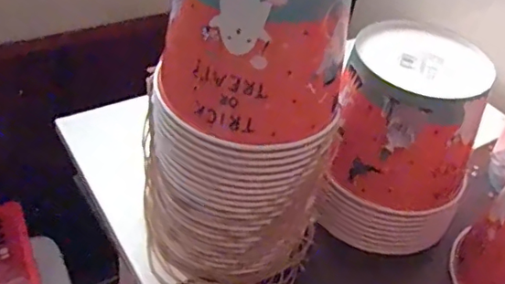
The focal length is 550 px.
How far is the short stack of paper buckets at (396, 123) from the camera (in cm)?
55.3
